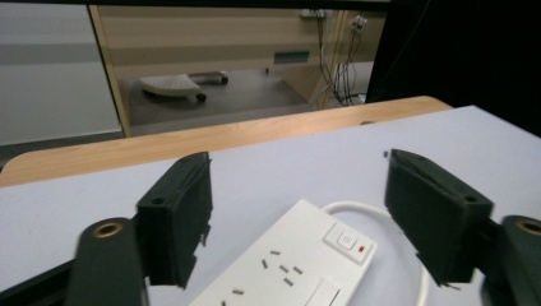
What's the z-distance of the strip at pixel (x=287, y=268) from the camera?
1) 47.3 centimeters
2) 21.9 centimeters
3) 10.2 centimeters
2
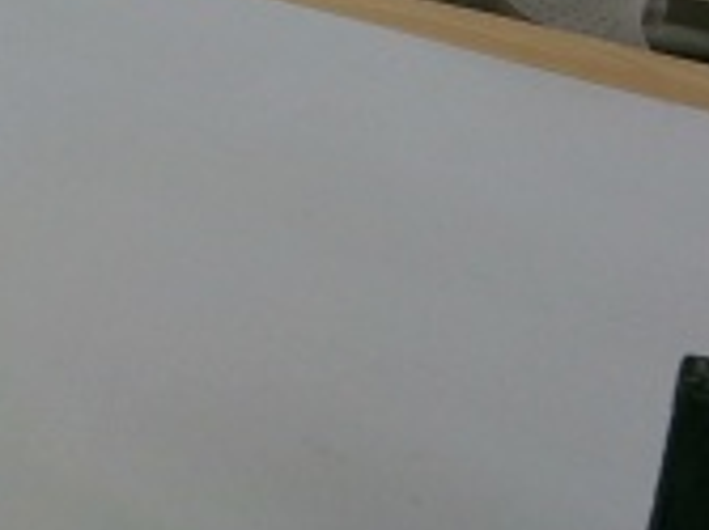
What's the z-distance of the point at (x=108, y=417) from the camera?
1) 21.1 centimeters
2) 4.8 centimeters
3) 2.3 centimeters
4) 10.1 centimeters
1
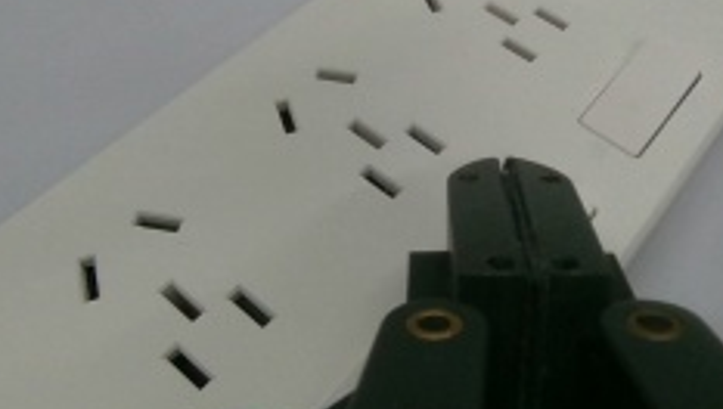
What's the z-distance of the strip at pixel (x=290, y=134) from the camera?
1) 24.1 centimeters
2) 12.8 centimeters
2
